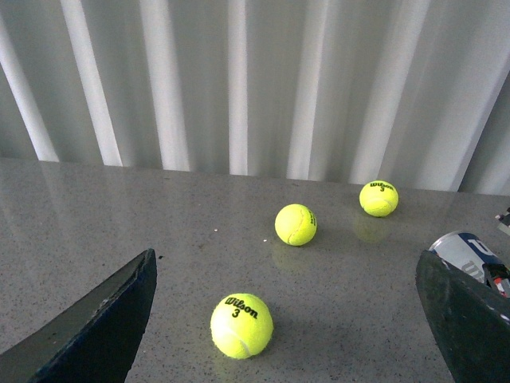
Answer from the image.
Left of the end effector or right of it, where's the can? right
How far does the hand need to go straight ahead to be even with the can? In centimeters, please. 17 cm
